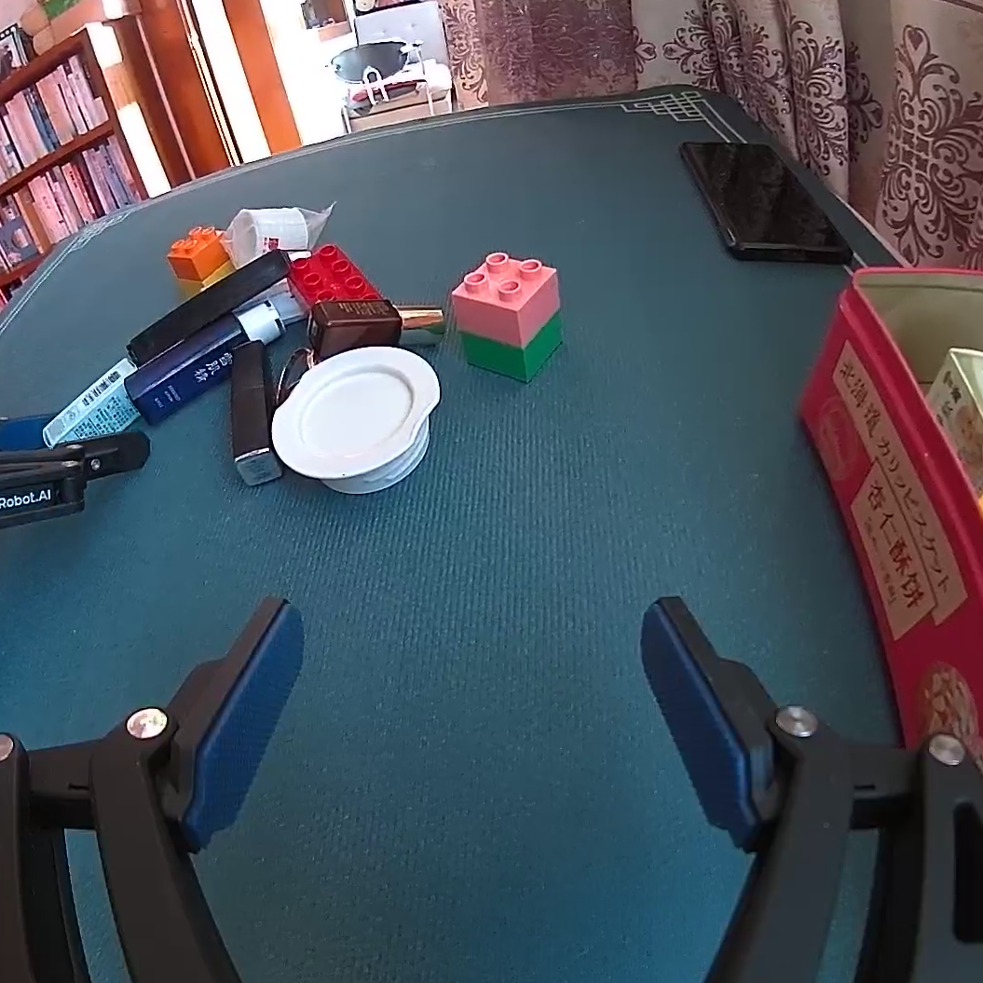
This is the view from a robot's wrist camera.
**Someone wants to drag the phone to the lid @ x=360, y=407. Do they drag it right or left in the picture? Answer in JSON.**
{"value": "left"}

**Quick check: is the lid less than 4 centimetres wide? Answer in JSON.**
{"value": false}

**Does the lid need to move down or up in the image so that it reaches the phone? Answer in JSON.**
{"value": "up"}

